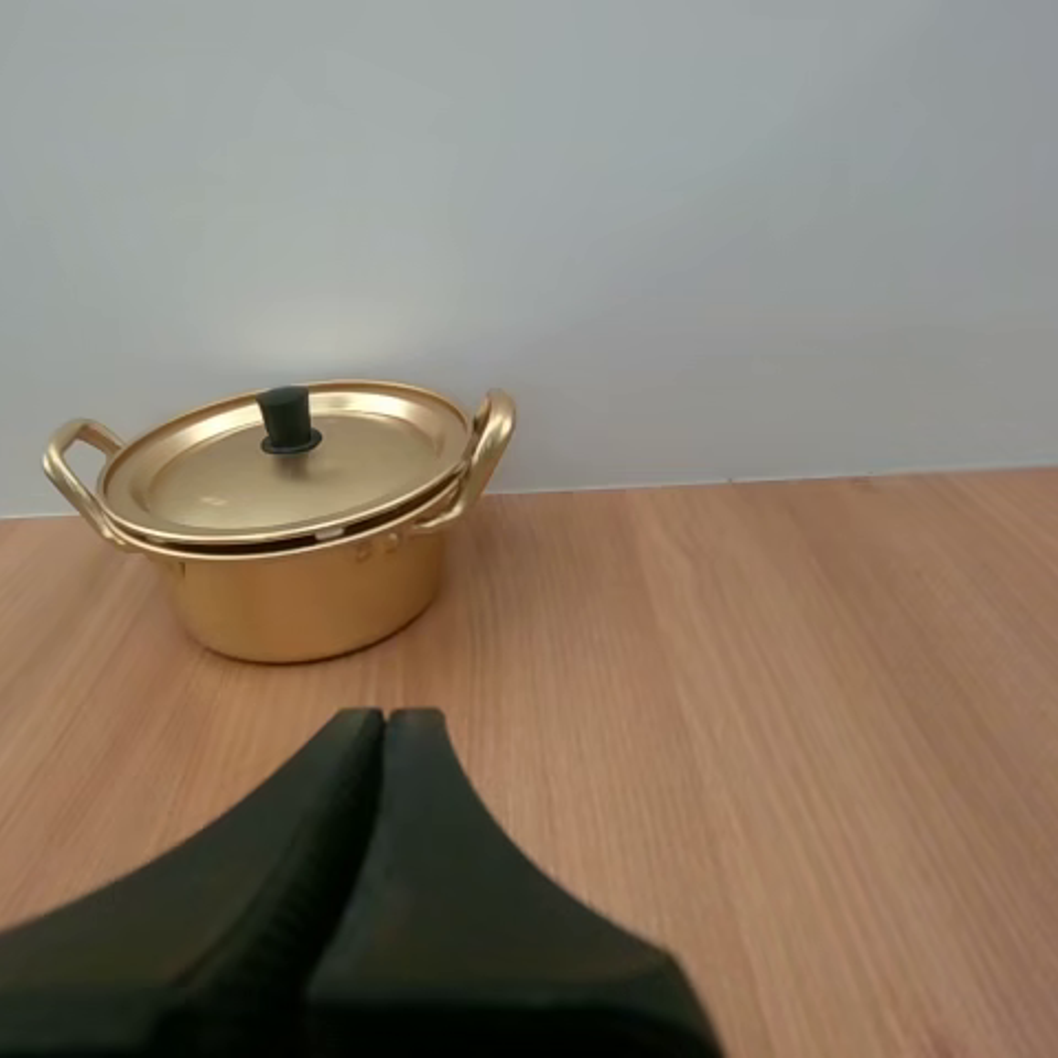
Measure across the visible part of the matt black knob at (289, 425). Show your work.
Actual size ≈ 2.9 cm
Edges: (288, 386), (291, 452)
Apparent size = sqrt((291 - 288)^2 + (452 - 386)^2) = 66 px
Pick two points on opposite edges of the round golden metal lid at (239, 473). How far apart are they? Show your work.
Actual size ≈ 15.7 cm
Edges: (102, 494), (471, 438)
Apparent size = sqrt((471 - 102)^2 + (494 - 438)^2) = 373 px
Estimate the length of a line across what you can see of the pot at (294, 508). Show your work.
Actual size ≈ 11.7 cm
Edges: (272, 390), (313, 658)
Apparent size = sqrt((313 - 272)^2 + (658 - 390)^2) = 271 px
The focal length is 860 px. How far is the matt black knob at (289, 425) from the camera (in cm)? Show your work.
Depth = focal length * actual size / apparent size = 860 * 2.9 / 66 = 37.8 cm
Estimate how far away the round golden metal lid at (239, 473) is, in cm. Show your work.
Depth = focal length * actual size / apparent size = 860 * 15.7 / 373 = 36.2 cm
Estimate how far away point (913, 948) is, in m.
0.240
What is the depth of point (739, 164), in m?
0.413
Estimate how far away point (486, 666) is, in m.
0.365
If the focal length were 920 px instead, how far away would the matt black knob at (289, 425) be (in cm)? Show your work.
Depth = focal length * actual size / apparent size = 920 * 2.9 / 66 = 40.4 cm
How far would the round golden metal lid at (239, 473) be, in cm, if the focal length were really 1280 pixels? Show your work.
Depth = focal length * actual size / apparent size = 1280 * 15.7 / 373 = 53.9 cm
